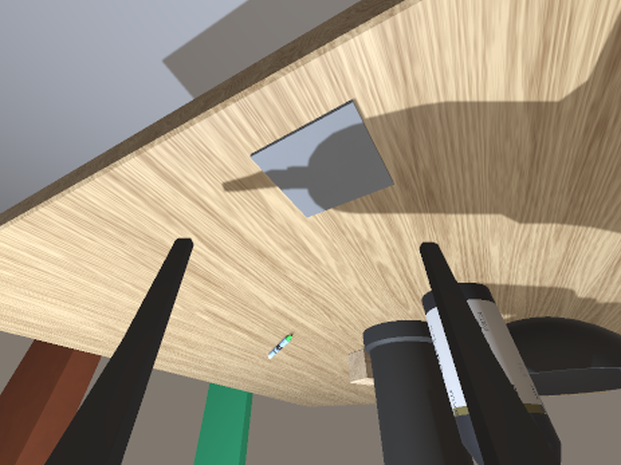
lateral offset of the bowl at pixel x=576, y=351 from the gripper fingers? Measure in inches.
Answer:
9.1 in right.
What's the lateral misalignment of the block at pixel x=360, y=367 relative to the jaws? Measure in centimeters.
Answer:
8.0 cm right.
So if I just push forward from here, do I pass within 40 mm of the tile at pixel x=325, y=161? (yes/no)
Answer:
Yes.
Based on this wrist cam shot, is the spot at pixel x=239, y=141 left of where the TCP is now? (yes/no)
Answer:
Yes.
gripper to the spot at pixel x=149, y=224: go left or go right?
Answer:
Left.
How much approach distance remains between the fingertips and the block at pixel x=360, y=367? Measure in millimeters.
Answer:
16 mm.
